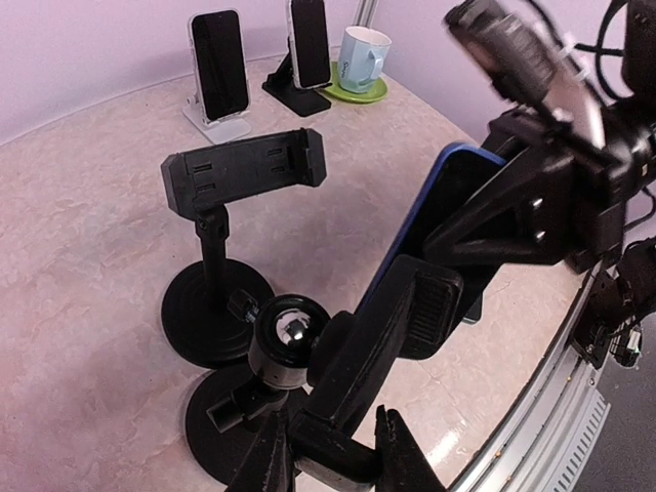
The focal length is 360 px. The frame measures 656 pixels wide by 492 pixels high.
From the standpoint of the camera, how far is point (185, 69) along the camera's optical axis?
588mm

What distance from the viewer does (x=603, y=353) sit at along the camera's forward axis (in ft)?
1.288

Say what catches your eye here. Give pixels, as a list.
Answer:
- padded cradle [410,309]

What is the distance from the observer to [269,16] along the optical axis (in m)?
0.616

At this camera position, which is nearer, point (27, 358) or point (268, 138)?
point (268, 138)

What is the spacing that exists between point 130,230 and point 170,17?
39.0 cm

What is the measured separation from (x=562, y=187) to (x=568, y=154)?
0.055 feet

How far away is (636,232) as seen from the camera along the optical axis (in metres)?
0.518

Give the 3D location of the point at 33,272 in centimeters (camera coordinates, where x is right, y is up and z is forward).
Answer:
(-32.5, -2.8, 30.5)

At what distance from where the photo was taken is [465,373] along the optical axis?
0.351 metres

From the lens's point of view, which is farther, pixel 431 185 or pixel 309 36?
pixel 309 36

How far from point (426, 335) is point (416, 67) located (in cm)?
78.1

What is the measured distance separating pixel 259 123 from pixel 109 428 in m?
0.449

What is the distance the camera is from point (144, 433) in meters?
0.253

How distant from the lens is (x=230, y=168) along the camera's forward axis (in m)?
0.157

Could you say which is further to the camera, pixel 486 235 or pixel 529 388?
pixel 529 388

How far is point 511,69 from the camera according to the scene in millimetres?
125

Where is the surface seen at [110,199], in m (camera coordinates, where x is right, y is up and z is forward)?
(-0.266, 0.057, 0.384)
